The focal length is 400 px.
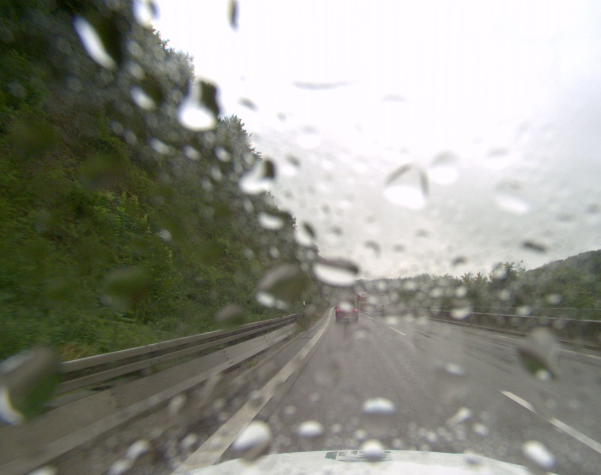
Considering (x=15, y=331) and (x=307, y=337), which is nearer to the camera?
(x=15, y=331)

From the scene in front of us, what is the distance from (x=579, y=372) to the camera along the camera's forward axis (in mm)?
7488

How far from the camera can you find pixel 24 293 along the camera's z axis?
321 inches

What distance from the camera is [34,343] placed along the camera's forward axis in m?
5.82

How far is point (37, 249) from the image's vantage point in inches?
345

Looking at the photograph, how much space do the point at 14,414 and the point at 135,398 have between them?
5.06 ft

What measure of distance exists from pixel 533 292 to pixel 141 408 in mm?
35315

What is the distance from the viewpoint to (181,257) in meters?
17.5

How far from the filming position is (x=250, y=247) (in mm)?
30154

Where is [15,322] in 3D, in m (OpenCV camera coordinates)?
(-4.14, 1.29, 6.38)

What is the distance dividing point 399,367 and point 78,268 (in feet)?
28.6

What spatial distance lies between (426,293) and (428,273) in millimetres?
3184

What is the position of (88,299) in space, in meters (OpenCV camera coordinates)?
(-5.29, 1.61, 10.80)

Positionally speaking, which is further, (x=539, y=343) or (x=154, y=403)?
(x=539, y=343)

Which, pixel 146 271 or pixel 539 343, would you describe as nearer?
pixel 146 271

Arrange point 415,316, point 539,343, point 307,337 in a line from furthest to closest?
point 415,316, point 307,337, point 539,343

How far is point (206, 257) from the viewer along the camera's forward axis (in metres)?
20.9

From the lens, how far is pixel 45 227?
1193 cm

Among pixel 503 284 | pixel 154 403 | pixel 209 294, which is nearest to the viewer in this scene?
pixel 154 403

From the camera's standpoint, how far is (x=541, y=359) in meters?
9.17

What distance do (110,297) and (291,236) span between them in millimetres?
61216

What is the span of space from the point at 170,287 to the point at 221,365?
15.1 feet

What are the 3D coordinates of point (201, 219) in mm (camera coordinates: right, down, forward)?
(-5960, -931, 26224)
